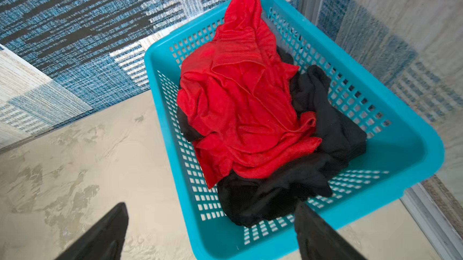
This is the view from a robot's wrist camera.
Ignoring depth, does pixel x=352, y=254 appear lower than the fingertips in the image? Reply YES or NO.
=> YES
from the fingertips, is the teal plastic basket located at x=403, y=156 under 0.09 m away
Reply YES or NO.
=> NO
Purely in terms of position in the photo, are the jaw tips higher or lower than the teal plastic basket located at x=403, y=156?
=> lower
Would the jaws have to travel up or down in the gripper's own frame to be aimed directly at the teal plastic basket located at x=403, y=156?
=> down
